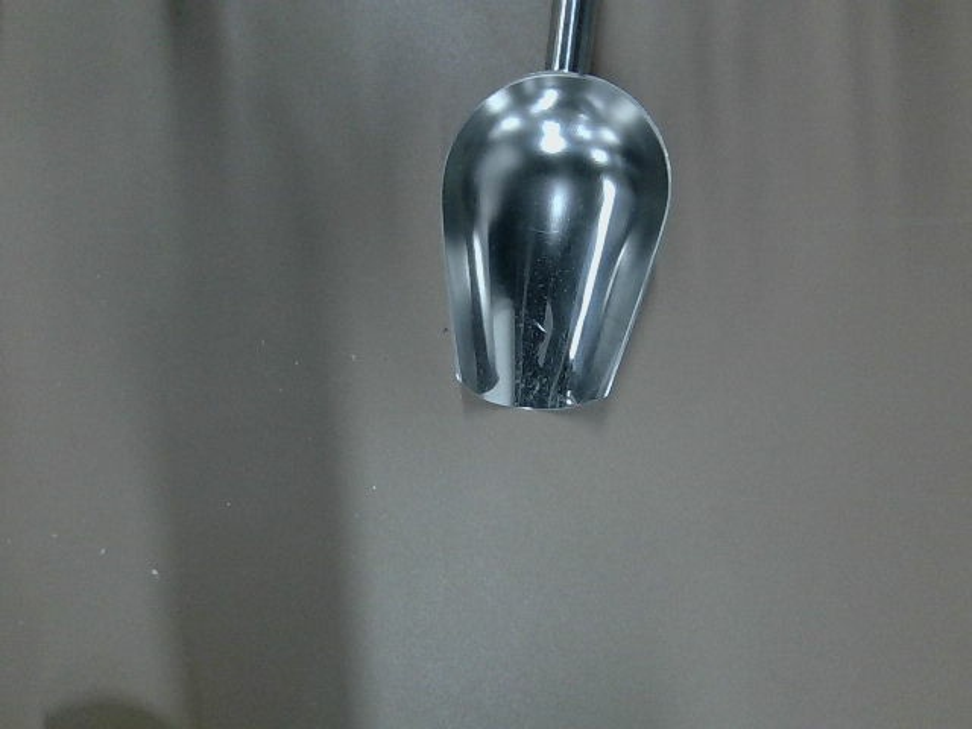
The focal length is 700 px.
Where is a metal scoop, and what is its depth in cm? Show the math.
Location: (556, 243)
Opposite edges: (442, 205), (669, 205)
Span in the image = 669 - 442 = 227 px
Actual span ≈ 9.6 cm
Depth = focal length · actual span / span in the image = 700 · 9.6 / 227 = 29.6 cm
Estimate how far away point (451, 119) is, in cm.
33.0
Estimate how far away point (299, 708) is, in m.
0.342
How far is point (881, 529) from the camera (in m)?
0.344
